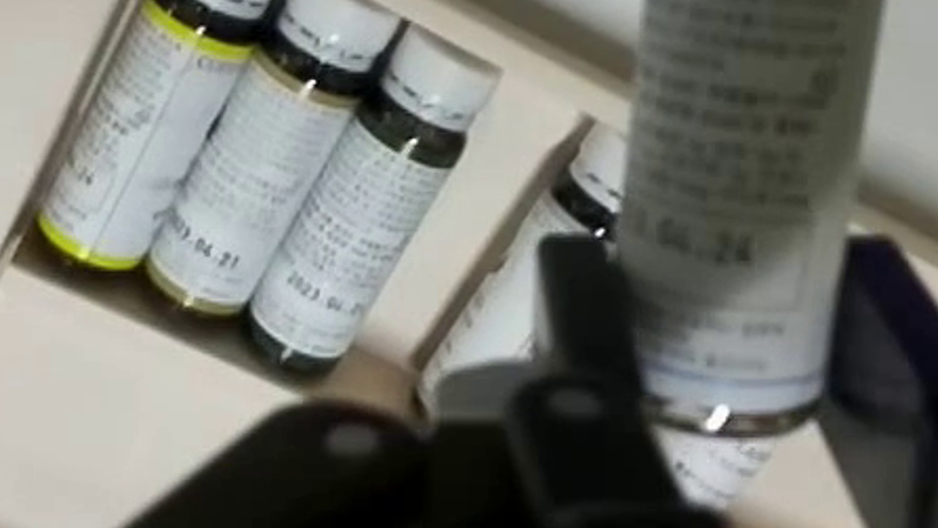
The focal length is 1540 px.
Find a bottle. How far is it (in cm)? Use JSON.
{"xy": [404, 141], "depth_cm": 30.8}
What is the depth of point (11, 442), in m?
0.35
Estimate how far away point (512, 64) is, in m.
0.30
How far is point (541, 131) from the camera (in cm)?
32.2
